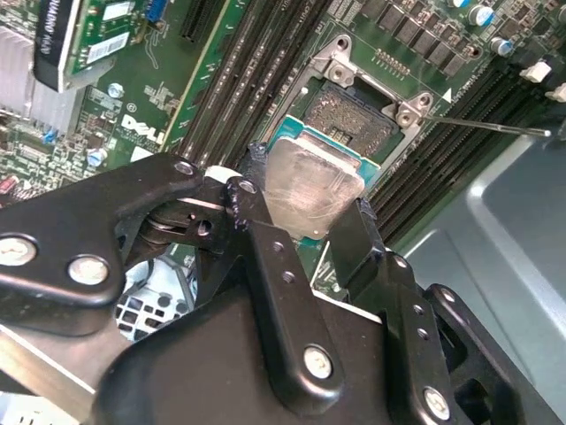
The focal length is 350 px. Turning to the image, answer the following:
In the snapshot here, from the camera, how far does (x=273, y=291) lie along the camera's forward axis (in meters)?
0.071

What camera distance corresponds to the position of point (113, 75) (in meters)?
0.188

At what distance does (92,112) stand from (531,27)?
235mm

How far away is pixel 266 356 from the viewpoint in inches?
2.51

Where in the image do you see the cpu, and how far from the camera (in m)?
(309, 181), 0.143 m

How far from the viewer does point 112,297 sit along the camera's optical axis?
0.059m

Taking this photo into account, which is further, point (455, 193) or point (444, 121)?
point (455, 193)

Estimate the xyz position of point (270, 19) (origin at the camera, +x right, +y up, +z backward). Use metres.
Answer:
(-0.005, 0.093, -0.170)

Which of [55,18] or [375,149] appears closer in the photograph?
[55,18]

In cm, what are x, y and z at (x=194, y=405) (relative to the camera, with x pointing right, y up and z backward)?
(-1.3, -2.9, -5.2)

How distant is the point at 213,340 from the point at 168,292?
26.2 centimetres

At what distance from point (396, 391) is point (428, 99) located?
0.548 ft

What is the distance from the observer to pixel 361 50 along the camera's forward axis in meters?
0.178

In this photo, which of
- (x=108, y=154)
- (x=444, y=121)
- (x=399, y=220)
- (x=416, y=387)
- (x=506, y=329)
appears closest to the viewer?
(x=416, y=387)

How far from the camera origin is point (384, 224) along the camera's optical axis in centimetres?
24.1

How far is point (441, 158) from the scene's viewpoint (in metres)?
0.213

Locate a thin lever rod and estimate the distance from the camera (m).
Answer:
(486, 126), 0.152 m

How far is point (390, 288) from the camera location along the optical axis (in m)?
0.101

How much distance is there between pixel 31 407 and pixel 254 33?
275 mm
